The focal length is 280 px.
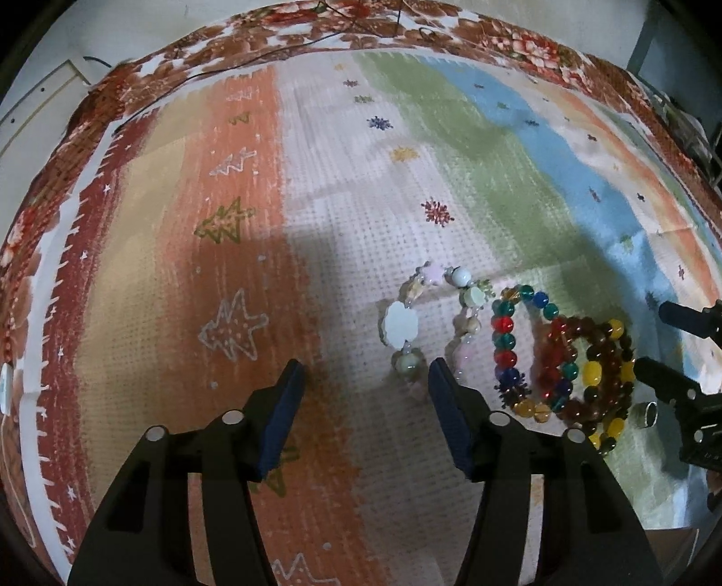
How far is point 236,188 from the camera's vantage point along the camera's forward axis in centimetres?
17.1

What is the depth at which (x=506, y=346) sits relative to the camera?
0.132 m

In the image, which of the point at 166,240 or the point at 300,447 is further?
the point at 166,240

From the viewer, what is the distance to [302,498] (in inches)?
3.79

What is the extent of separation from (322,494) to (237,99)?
374 millimetres

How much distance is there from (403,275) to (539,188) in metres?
0.160

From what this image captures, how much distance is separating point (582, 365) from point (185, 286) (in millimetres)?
244

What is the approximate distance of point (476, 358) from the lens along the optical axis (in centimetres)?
12.9

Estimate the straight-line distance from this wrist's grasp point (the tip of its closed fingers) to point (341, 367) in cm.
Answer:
1.2

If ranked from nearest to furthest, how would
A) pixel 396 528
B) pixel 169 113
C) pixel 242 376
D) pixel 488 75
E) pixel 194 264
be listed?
pixel 396 528, pixel 242 376, pixel 194 264, pixel 169 113, pixel 488 75

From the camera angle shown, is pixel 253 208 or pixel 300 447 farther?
pixel 253 208

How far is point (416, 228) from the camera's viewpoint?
16.1 cm

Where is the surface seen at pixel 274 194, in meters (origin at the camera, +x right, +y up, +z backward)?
(-0.061, 0.069, -0.168)

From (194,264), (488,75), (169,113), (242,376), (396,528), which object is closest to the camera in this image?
(396,528)

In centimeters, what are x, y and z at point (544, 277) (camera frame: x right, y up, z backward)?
(11.6, 1.3, -15.3)

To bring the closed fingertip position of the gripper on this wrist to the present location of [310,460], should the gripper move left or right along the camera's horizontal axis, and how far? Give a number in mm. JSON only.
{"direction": "left", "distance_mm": 24}

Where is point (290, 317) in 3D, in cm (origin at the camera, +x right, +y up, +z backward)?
(-3.7, -1.0, -13.5)

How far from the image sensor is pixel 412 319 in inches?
5.28

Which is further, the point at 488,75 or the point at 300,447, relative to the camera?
the point at 488,75

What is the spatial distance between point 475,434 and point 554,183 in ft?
0.790

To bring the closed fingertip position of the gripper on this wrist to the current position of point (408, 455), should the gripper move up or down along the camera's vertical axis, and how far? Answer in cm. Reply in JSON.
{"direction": "down", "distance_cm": 3.6}

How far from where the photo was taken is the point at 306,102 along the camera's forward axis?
0.230 m

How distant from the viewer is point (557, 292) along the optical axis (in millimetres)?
148

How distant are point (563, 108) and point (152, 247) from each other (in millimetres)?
604

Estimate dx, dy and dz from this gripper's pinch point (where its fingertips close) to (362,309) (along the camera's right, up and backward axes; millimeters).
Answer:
(-1, 29, -7)

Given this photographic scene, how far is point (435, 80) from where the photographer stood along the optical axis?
27.6cm
